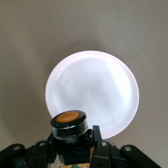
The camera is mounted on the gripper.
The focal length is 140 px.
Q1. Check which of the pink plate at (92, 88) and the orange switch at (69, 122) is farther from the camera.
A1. The pink plate, by depth.

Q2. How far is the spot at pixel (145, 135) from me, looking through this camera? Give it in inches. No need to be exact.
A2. Around 11 inches.

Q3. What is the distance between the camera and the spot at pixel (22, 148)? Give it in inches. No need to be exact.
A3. I'd say 4 inches.

